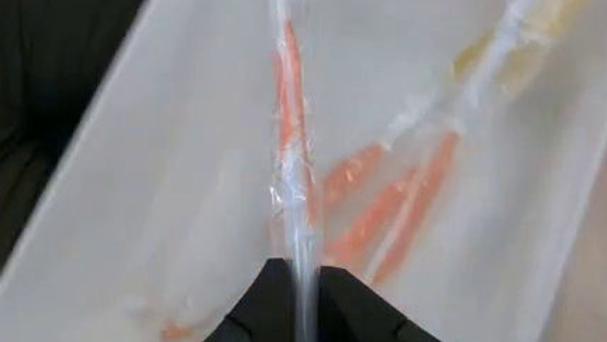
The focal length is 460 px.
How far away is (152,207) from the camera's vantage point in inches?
7.71

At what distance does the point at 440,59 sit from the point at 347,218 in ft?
0.264

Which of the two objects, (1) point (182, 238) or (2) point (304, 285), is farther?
(1) point (182, 238)

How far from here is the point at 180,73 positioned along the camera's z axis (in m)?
0.205

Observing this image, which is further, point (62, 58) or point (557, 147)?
point (62, 58)

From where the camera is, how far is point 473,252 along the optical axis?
17.6 cm

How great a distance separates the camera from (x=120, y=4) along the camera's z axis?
1.745 feet

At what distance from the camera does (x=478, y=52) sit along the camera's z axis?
20.2 cm

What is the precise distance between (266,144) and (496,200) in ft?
0.312

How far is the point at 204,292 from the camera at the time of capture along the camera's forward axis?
7.22 inches

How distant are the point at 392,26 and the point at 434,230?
9.5 centimetres

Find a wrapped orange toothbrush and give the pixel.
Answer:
(293, 130)

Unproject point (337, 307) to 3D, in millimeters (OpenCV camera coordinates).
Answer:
(6, 24, 79)

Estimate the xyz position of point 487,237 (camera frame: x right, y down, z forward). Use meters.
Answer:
(0.069, 0.025, 0.177)

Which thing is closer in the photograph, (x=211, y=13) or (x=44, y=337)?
(x=44, y=337)

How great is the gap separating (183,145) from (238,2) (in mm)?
72

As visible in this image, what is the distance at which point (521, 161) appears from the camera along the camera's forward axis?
0.607 feet

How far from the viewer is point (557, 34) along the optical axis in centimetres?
19.9
